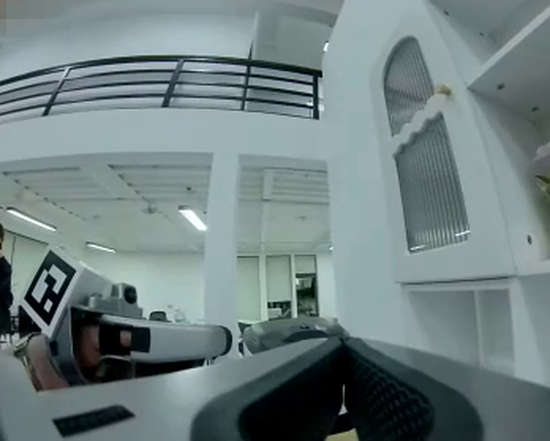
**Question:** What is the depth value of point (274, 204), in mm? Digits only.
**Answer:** 3401

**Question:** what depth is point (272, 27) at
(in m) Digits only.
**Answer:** 3.064

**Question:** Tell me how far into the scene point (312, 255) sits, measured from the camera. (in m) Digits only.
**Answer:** 4.724

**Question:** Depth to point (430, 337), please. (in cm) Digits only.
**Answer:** 43.2

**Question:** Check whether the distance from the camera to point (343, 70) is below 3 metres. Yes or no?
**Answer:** yes

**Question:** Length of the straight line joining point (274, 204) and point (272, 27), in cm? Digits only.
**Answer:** 262.2

